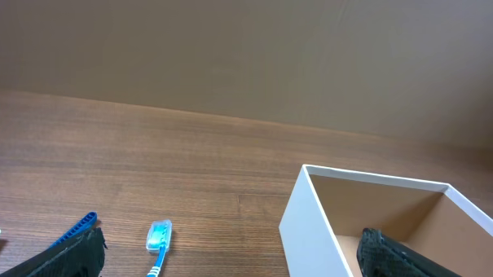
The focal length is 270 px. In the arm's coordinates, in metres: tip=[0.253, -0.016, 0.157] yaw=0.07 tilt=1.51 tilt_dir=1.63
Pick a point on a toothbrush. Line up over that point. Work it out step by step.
Toothbrush: pixel (157, 244)
Spot straight below the gripper: below the image
Offset right in the image ≈ -0.050 m
Offset up in the image ≈ 0.125 m
Image right, in the arm's axes = (cos(yaw), sin(yaw)) = (cos(0.07), sin(0.07)) = (0.998, 0.070)
Image up, in the arm's axes = (-sin(yaw), cos(yaw)) = (-0.070, 0.998)
Move = offset right * image right + offset up * image up = -0.050 * (0.998, 0.070) + 0.125 * (-0.070, 0.998) = (-0.059, 0.121) m
New position = tip + move = (0.253, -0.016) + (-0.059, 0.121) = (0.194, 0.105) m
Length of the move = sqrt((-0.059)^2 + 0.121^2) = 0.135 m
Already lined up (within 0.02 m)? 0.135 >= 0.02, so no
